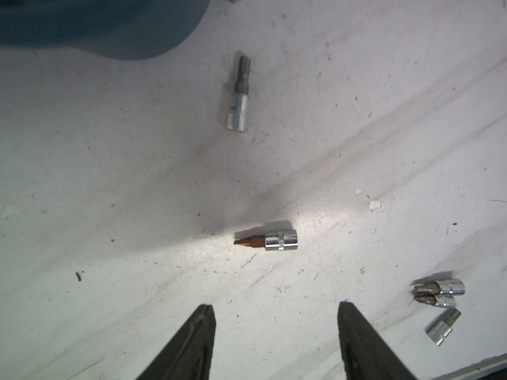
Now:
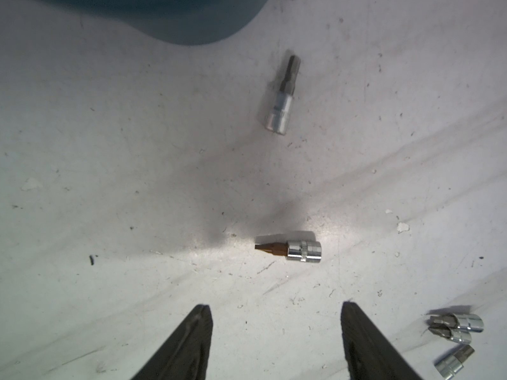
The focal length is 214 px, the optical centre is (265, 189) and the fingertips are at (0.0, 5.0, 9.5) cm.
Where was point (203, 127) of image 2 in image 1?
[167, 135]
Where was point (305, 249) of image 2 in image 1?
[281, 238]
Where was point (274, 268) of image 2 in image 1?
[256, 261]
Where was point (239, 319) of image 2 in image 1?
[230, 313]
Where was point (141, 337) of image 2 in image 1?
[137, 344]
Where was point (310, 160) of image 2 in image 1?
[275, 153]
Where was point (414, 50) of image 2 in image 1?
[359, 35]
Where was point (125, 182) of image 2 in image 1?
[100, 197]
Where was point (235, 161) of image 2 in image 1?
[203, 163]
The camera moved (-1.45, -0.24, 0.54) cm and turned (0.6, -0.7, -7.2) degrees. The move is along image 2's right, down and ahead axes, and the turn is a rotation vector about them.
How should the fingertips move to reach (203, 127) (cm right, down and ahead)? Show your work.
In image 1: (167, 135)
Lens distortion: small
Corrected for the turn = (167, 135) rotated by (-0.6, 0.7, 7.2) degrees = (178, 126)
Shift in x = 178 - 203 = -25 px
Pixels from centre = 178 - 265 = -87 px
Depth = (focal length * move right - pixels from centre * move ahead) / shift = (214 * (-1.45) - (-87) * 0.54) / (-25) = (-310.3 - (-46.98)) / (-25) = -263.32 / (-25) = 10.5 cm
Right of the camera ~ -3.1 cm
Down from the camera ~ -2.9 cm
Offset = (right, down, depth) - fingertips = (-3.1, -2.9, 10.5) - (0.0, 5.0, 9.5) = (-3.1, -7.9, 1.0) cm
Between the fingers? no
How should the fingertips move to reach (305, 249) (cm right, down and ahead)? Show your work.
In image 1: (281, 238)
Lens distortion: small
Corrected for the turn = (281, 238) rotated by (-0.6, 0.7, 7.2) degrees = (277, 242)
Shift in x = 277 - 305 = -28 px
Pixels from centre = 277 - 265 = 12 px
Depth = (focal length * move right - pixels from centre * move ahead) / shift = (214 * (-1.45) - 12 * 0.54) / (-28) = (-310.3 - 6.48) / (-28) = -316.78 / (-28) = 11.3 cm
Right of the camera ~ 2.1 cm
Down from the camera ~ 3.0 cm
Offset = (right, down, depth) - fingertips = (2.1, 3.0, 11.3) - (0.0, 5.0, 9.5) = (2.1, -2.0, 1.8) cm
Between the fingers? no
